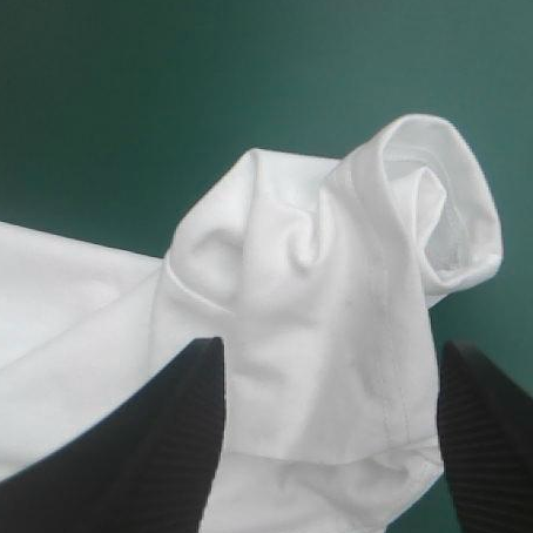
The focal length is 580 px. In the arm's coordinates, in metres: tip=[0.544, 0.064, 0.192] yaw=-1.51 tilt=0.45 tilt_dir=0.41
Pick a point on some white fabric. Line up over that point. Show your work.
White fabric: at (309, 261)
Where the gripper would land: (370, 328)
Offset right in the image ≈ -0.018 m
Offset up in the image ≈ 0.026 m
Image right, in the arm's axes = (cos(yaw), sin(yaw)) = (cos(-1.51), sin(-1.51)) = (0.061, -0.998)
Image up, in the arm's axes = (-sin(yaw), cos(yaw)) = (0.998, 0.061)
Move = offset right · image right + offset up · image up = -0.018 · (0.061, -0.998) + 0.026 · (0.998, 0.061) = (0.025, 0.020) m
New position = tip + move = (0.544, 0.064) + (0.025, 0.020) = (0.569, 0.084) m
Distance to move = √(0.025² + 0.020²) = 0.032 m
Lined up before moving (within 0.02 m)? 0.032 ≥ 0.02, so no
